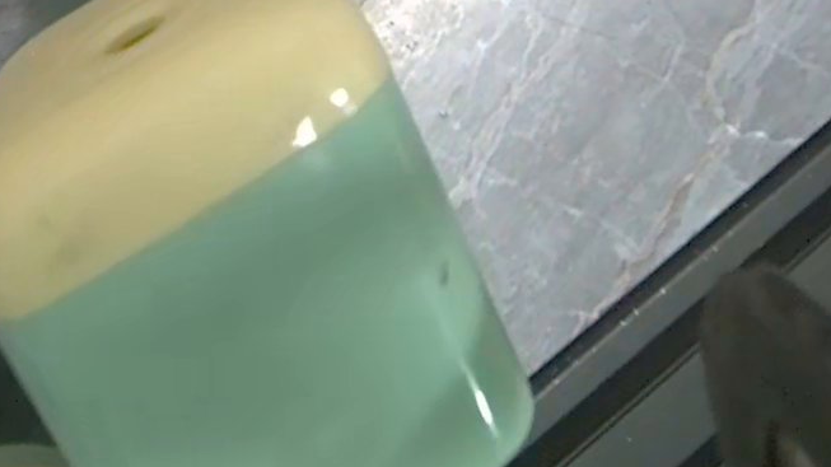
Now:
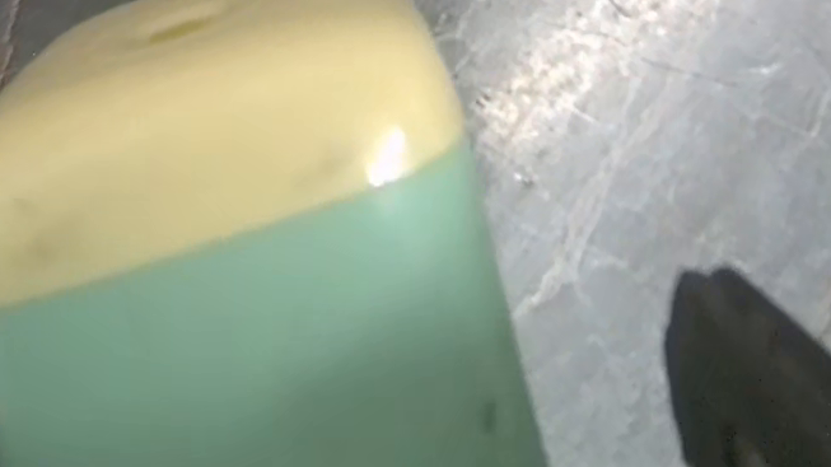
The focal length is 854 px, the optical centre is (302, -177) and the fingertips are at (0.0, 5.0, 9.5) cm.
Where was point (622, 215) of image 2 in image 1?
[516, 143]
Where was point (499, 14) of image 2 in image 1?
out of view
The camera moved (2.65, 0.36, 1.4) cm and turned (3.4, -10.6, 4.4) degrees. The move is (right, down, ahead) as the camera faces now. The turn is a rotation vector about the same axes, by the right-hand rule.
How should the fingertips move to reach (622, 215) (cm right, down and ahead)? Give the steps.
In image 1: (516, 143)
Lens distortion: small
Without the rotation = (516, 143) rotated by (-3.4, 10.6, -4.4) degrees = (731, 202)
Shift in x = 731 - 622 = 109 px
Pixels from centre = 731 - 302 = 429 px
Depth = (focal length * move right - pixels from centre * move ahead) / shift = (854 * 2.65 - 429 * 1.4) / 109 = (2263.1 - 600.6) / 109 = 1662.5 / 109 = 15.3 cm
Right of the camera: about 5.7 cm
Down from the camera: about 6.5 cm
Offset = (right, down, depth) - fingertips = (5.7, 6.5, 15.3) - (0.0, 5.0, 9.5) = (5.7, 1.5, 5.8) cm
Is that point where the fingertips would close? no
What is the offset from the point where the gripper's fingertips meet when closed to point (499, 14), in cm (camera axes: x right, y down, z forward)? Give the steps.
In image 1: out of view, so can't triangulate
Depth: about 15.9 cm
Right of the camera: about 3.7 cm
Down from the camera: about 3.3 cm
Offset = (right, down, depth) - fingertips = (3.7, 3.3, 15.9) - (0.0, 5.0, 9.5) = (3.7, -1.7, 6.4) cm
Is that point where the fingertips would close? no
